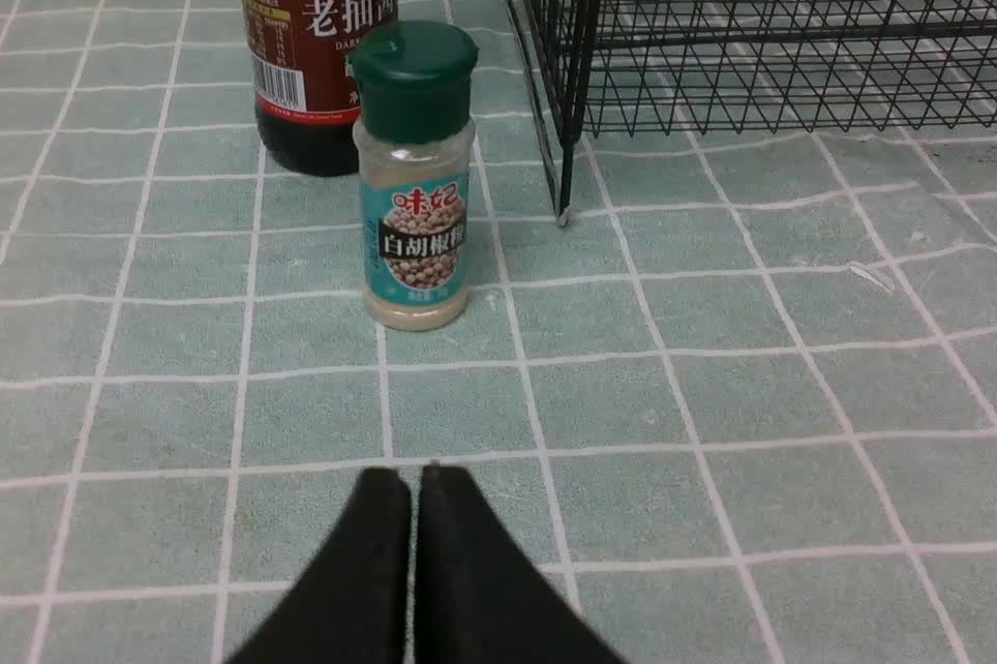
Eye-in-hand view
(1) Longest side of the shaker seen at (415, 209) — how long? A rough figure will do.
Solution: 4 inches
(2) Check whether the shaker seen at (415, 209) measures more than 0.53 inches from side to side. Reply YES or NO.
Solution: YES
